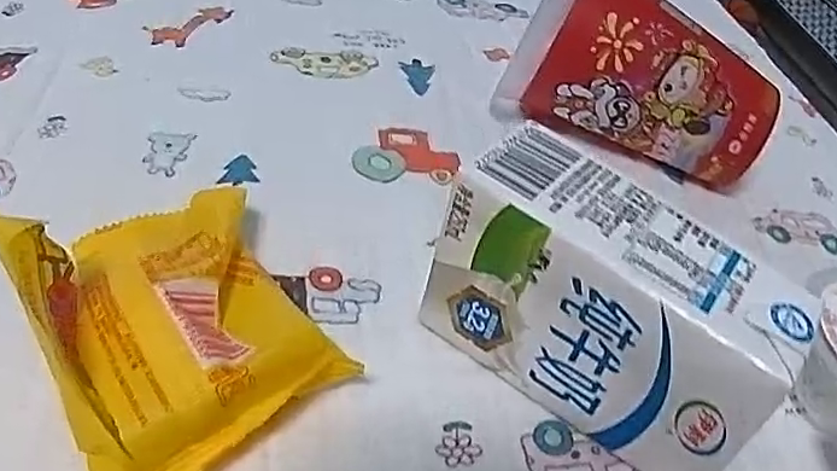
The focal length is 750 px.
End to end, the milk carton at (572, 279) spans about 0.105 metres.
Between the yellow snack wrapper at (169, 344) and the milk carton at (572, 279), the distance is 0.109 metres.
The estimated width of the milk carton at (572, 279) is 0.074 metres.
